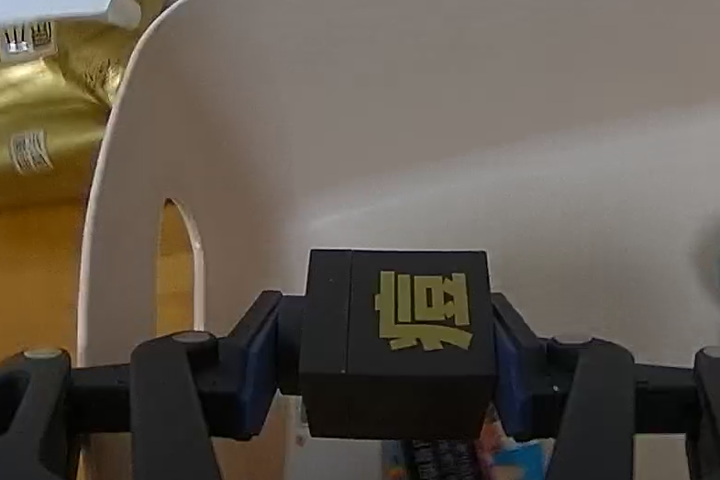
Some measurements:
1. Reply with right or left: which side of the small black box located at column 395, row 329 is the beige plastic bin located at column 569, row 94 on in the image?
right
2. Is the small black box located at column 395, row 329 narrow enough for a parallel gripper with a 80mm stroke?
yes
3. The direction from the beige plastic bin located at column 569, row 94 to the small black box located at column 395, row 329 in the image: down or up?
down
